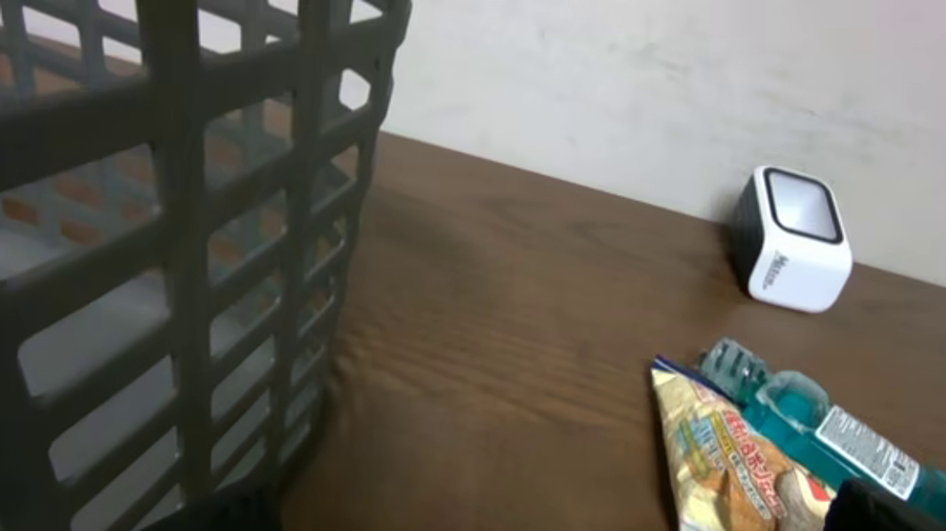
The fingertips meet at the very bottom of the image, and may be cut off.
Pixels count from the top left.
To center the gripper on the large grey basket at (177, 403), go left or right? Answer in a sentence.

Relative to the gripper, the large grey basket is on the left.

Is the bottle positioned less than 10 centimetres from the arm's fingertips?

Nope.

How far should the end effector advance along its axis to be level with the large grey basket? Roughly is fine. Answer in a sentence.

Along the gripper's pointing direction, the large grey basket lies ahead of the fingertips by 4 centimetres.

